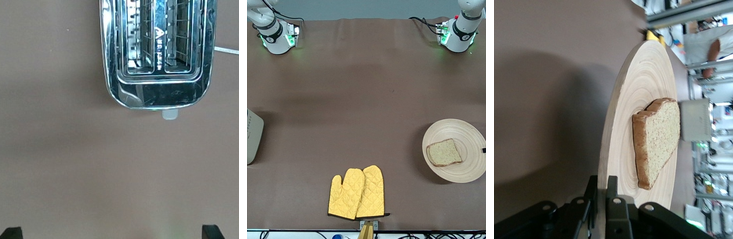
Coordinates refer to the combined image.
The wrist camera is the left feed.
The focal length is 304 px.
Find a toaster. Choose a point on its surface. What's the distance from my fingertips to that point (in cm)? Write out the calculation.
Where the fingertips would meet: pixel (112, 231), depth: about 16.4 cm
Toaster: pixel (157, 18), depth: about 39.8 cm
Forward = object depth - fingertip depth = 39.8 - 16.4 = 23.4 cm
Right of the fingertips: about 4.4 cm
Down from the fingertips: about -19.5 cm
Distance = sqrt(forward^2 + right^2 + down^2) = sqrt(23.4^2 + 4.4^2 + (-19.5)^2) = 30.8 cm
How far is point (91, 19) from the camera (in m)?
0.56
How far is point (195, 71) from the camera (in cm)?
42.7
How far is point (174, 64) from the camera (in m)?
0.50
